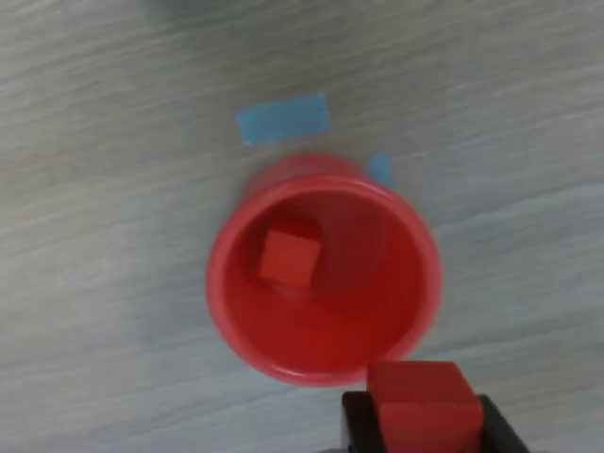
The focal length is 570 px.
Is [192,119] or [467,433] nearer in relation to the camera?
[467,433]

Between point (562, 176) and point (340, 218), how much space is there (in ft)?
0.38

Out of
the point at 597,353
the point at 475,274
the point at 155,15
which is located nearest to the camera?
the point at 155,15

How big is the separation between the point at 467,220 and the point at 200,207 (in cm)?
13.9

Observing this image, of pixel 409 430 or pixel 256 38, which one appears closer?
pixel 409 430

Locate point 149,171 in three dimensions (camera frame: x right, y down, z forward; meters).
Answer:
(-0.075, -0.028, 0.286)

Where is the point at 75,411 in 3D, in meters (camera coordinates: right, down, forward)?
(-0.131, 0.106, 0.338)

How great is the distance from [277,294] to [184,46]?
0.429 ft

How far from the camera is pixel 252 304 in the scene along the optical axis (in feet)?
0.93

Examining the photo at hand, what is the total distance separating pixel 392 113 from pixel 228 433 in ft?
0.69

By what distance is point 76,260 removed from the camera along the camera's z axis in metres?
0.30

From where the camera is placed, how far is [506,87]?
0.28 m

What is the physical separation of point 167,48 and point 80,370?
0.18 metres

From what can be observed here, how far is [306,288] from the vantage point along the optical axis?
0.30 m

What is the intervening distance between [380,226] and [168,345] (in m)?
0.14

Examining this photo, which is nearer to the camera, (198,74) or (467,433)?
(467,433)

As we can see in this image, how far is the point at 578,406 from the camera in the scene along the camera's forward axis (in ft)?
1.16

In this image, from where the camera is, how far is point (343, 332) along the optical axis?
10.88 inches

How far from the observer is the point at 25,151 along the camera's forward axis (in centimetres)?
27.9

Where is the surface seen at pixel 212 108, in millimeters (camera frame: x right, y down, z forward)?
(-42, -57, 276)

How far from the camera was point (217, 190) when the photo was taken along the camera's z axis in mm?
291

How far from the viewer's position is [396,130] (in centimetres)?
28.5

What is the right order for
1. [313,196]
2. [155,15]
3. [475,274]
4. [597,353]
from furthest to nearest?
[597,353]
[475,274]
[313,196]
[155,15]
